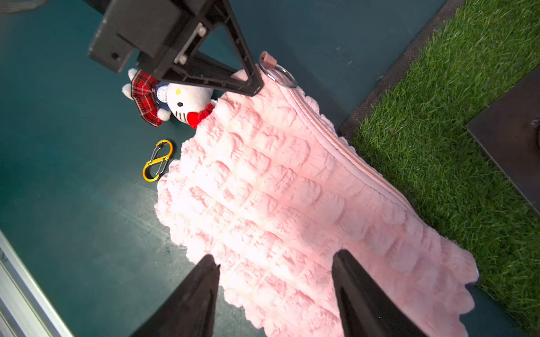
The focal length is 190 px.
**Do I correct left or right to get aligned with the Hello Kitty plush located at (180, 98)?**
Left.

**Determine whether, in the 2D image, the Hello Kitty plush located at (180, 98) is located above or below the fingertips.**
Above.

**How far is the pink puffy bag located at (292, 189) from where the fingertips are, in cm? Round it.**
~7 centimetres.

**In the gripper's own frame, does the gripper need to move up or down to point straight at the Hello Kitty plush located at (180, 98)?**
Up.

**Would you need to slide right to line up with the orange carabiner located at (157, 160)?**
No.

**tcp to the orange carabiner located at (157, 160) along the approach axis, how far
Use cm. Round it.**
~15 centimetres.

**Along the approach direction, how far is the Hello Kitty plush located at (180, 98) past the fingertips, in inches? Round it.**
~6 inches.

